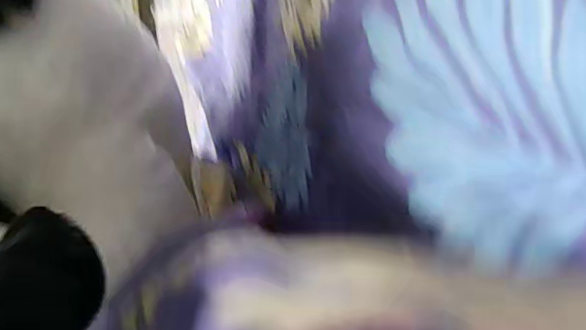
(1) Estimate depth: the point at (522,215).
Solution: Measured from the camera, the point at (522,215) is 11.3 centimeters away.
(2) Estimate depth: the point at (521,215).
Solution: Measured from the camera, the point at (521,215) is 11.3 centimeters away.
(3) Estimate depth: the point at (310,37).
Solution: Measured from the camera, the point at (310,37) is 19.2 centimeters away.
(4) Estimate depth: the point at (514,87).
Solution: Measured from the camera, the point at (514,87) is 11.5 centimeters away.
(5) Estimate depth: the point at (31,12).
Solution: Measured from the camera, the point at (31,12) is 19.4 centimeters away.
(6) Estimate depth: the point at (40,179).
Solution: Measured from the camera, the point at (40,179) is 19.9 centimeters away.
